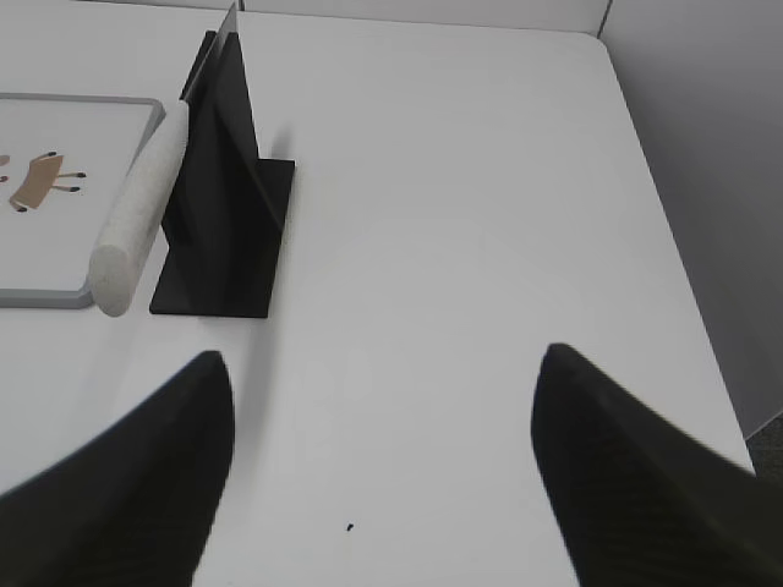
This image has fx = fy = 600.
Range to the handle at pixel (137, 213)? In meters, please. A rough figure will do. Roughly 0.26 m from the viewpoint.
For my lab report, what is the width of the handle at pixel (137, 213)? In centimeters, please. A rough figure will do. About 2 cm, judging by the image.
